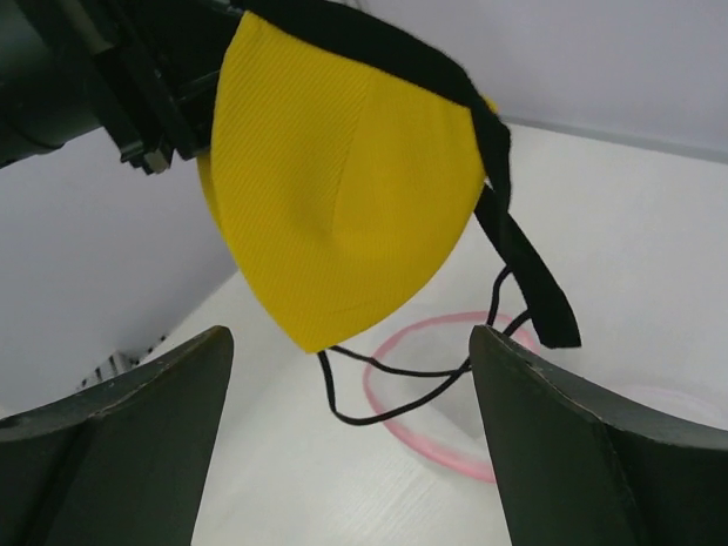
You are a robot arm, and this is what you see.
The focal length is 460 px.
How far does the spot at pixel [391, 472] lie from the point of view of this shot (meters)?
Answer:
From the viewpoint of this photo, the spot at pixel [391, 472] is 0.451 m away.
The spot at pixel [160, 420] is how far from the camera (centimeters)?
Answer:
The distance from the camera to the spot at pixel [160, 420] is 9.6 cm.
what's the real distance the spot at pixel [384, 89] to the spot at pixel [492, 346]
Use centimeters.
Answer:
From the spot at pixel [384, 89] to the spot at pixel [492, 346] it is 12.9 cm.
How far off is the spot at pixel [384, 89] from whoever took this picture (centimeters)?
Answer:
Along the camera's viewing axis, the spot at pixel [384, 89] is 20.6 cm out.
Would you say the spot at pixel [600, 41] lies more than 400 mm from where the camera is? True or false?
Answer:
True.
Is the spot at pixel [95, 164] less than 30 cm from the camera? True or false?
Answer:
False.
